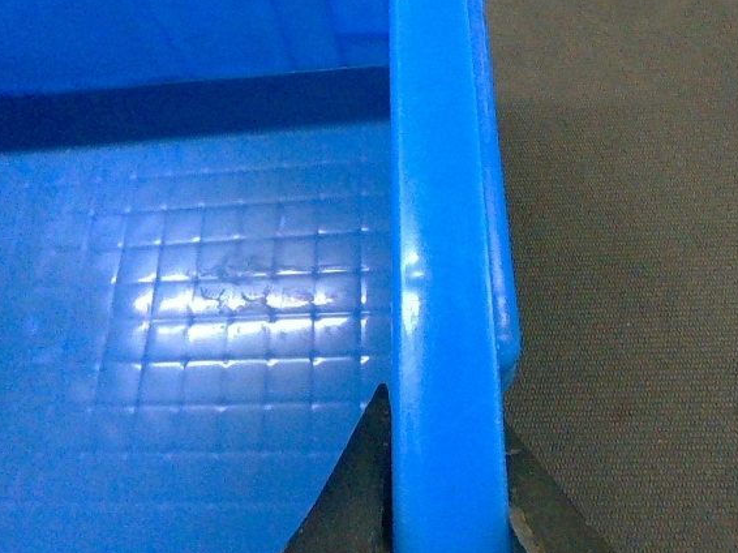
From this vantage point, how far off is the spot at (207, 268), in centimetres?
26.7 centimetres
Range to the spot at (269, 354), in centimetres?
24.5 centimetres
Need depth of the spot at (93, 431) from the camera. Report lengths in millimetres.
244 millimetres
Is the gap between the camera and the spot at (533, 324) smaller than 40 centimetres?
Yes
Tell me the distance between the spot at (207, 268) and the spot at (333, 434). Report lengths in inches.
4.2 inches
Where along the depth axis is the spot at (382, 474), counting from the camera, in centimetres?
6.9 centimetres
